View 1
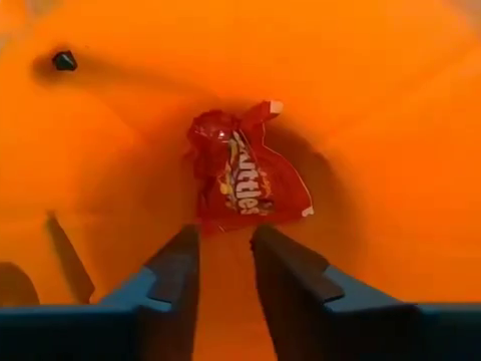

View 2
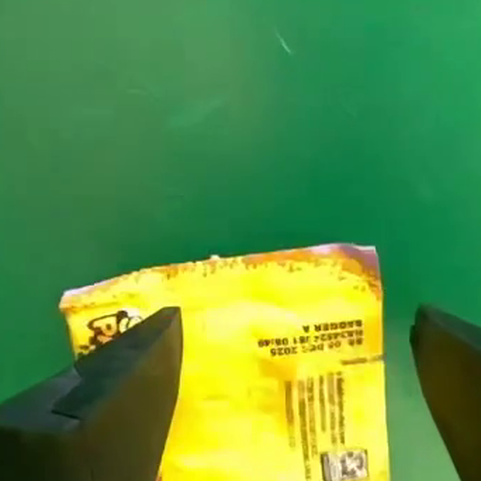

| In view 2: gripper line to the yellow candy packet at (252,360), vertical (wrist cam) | 1.0 centimeters down |
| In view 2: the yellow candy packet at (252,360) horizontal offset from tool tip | 1.2 centimeters to the left |
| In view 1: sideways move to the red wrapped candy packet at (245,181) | 1.4 centimeters to the right |
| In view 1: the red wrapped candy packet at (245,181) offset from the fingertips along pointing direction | 6.6 centimeters |
